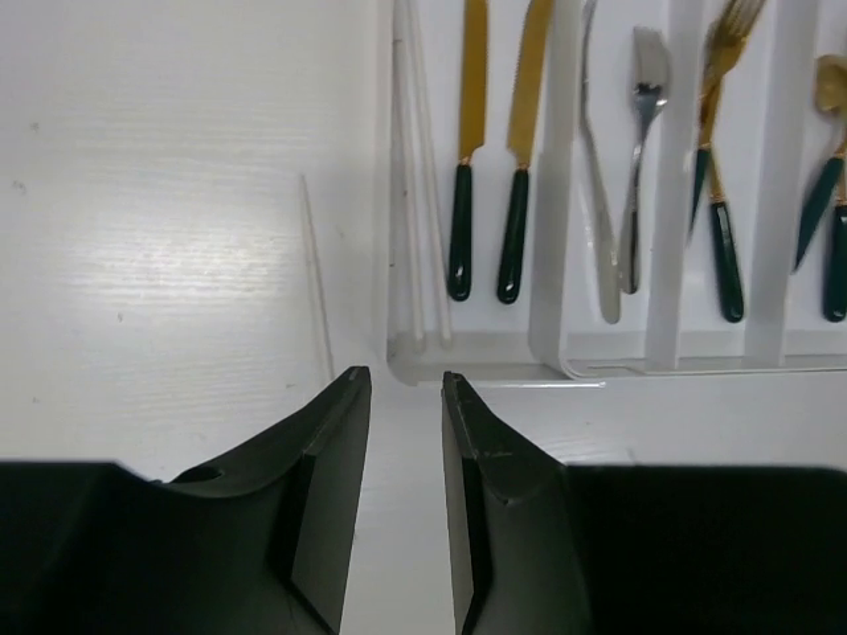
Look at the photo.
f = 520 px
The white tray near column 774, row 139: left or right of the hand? Right.
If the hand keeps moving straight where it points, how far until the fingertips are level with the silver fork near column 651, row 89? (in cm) Approx. 23.2 cm.
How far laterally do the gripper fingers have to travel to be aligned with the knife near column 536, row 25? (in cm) Right by 7.1 cm.
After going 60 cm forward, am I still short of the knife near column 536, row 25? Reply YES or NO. NO.
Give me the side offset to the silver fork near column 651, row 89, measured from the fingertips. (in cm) Right by 14.5 cm.
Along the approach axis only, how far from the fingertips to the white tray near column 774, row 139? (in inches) Approx. 9.0 in.
